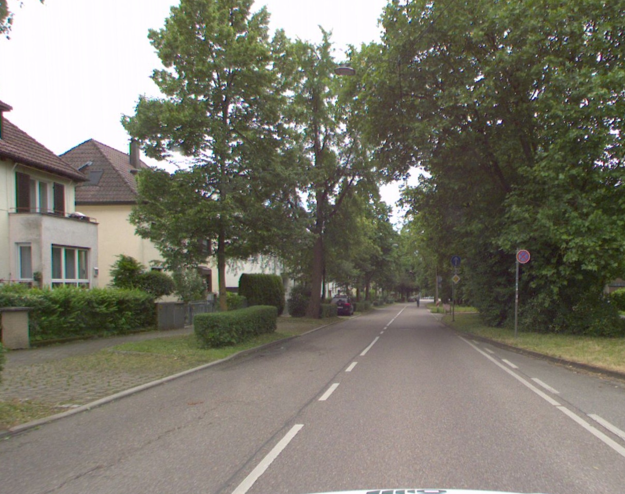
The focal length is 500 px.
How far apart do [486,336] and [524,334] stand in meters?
1.44

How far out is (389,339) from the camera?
62.4 ft

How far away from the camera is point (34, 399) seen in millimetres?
8589

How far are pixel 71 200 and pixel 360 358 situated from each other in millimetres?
18098

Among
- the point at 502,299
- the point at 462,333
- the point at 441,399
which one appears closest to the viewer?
the point at 441,399

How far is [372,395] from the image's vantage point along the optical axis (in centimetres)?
783

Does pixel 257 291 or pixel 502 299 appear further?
pixel 257 291

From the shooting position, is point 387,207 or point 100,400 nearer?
point 100,400

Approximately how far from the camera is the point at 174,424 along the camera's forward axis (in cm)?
664

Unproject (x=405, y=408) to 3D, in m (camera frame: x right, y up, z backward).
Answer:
(1.30, -2.18, -6.62)

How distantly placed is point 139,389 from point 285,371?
2.97 metres

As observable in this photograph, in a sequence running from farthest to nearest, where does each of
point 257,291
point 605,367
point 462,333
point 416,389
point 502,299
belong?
1. point 257,291
2. point 462,333
3. point 502,299
4. point 605,367
5. point 416,389

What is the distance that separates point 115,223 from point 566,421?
28.8 metres

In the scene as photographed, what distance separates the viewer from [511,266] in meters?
19.3

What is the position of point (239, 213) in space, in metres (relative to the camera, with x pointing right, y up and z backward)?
(-2.09, 0.99, -16.42)

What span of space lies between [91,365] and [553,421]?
33.4 feet

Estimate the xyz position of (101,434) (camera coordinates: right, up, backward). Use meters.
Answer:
(-2.43, -2.22, -6.31)

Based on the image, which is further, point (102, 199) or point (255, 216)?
point (102, 199)

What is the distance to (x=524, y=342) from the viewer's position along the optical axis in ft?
46.3

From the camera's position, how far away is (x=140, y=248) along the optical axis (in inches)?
1193

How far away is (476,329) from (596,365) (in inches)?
418

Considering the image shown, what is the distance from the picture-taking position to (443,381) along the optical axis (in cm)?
884

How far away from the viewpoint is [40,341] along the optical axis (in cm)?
1590
